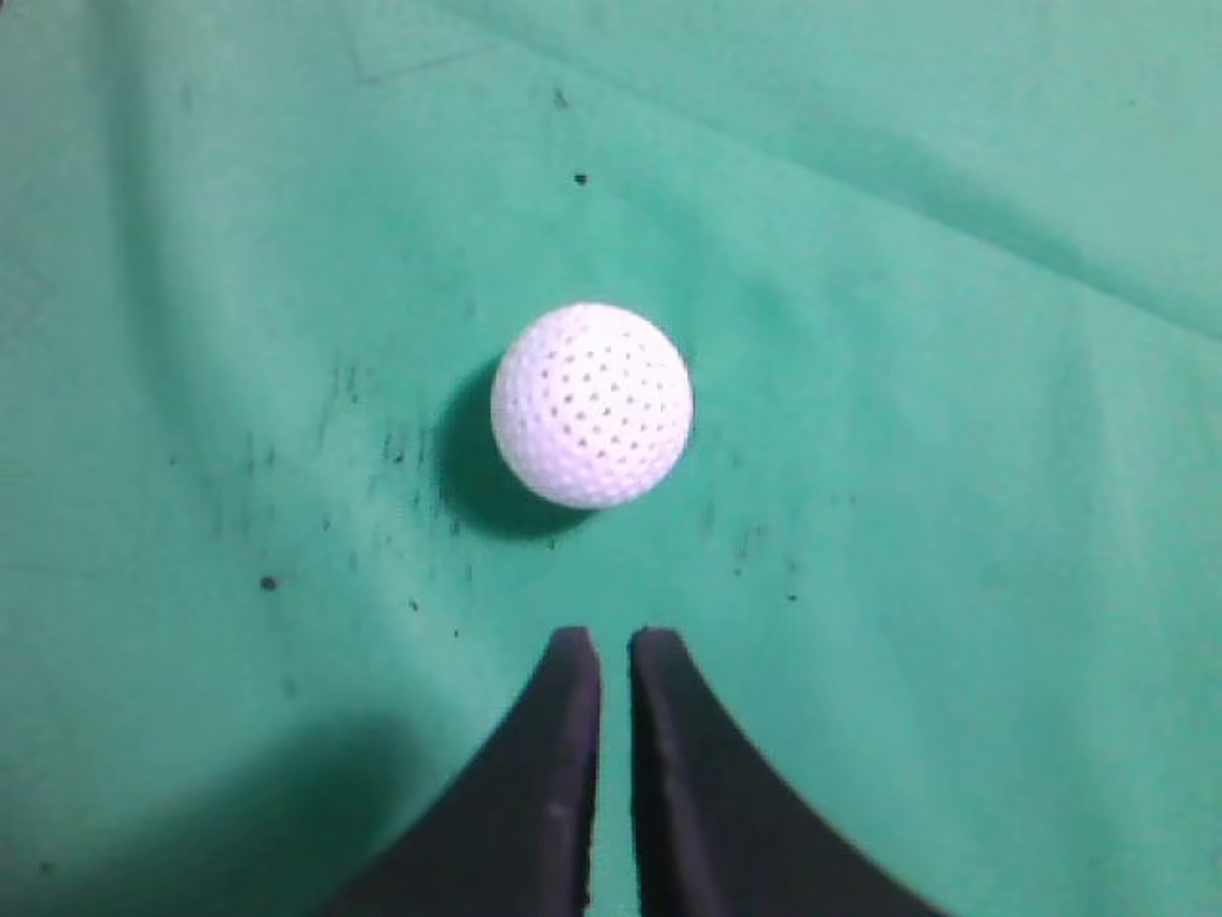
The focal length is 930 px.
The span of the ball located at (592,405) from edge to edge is 4.0 centimeters.
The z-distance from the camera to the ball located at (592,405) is 17.5 centimeters.
